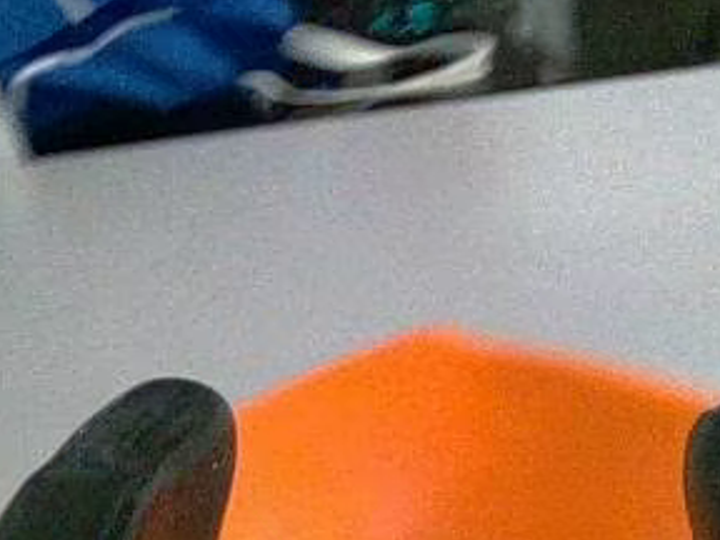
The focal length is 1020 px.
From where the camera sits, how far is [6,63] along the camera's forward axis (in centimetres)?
68.0

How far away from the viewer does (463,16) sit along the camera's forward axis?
0.905m

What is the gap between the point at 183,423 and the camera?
9.0 cm

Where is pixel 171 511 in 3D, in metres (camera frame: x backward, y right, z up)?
(-0.082, -0.015, -0.020)

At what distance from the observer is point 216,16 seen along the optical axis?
0.743 m

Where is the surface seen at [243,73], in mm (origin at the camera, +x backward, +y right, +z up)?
(-750, -83, 140)

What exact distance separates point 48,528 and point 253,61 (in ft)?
2.332

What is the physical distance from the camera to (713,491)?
97 millimetres

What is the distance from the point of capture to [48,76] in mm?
686

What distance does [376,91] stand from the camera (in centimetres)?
74.3

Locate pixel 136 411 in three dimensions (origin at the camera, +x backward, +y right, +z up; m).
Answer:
(-0.092, -0.020, -0.013)

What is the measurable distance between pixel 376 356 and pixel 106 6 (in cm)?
50.1

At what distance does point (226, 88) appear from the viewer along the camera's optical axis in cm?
74.1

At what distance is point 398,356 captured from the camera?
10.77 inches
